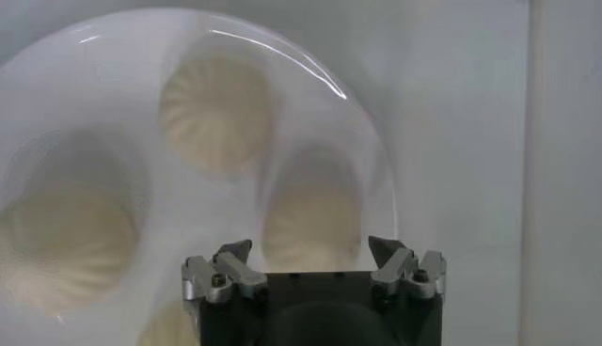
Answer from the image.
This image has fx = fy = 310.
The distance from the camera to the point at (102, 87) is 22 centimetres.
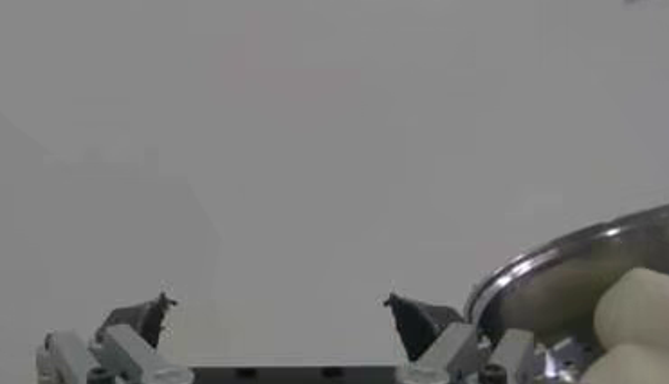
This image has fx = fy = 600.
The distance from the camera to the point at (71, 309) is 62 centimetres.
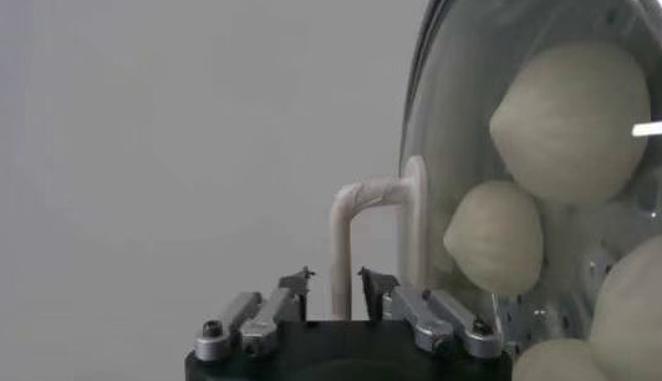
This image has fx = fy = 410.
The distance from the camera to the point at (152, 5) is 53 centimetres.
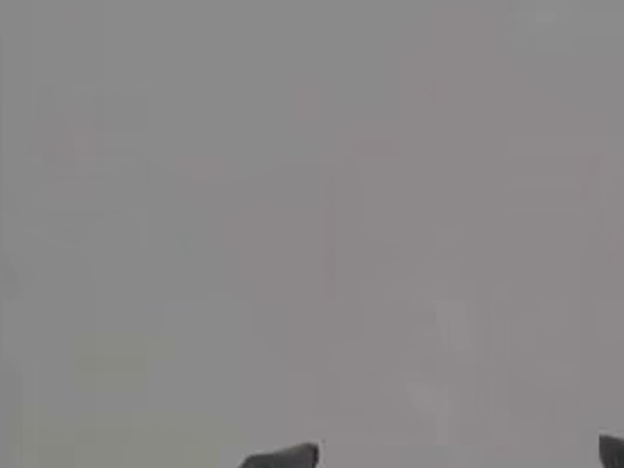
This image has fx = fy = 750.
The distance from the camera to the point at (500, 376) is 63 centimetres.
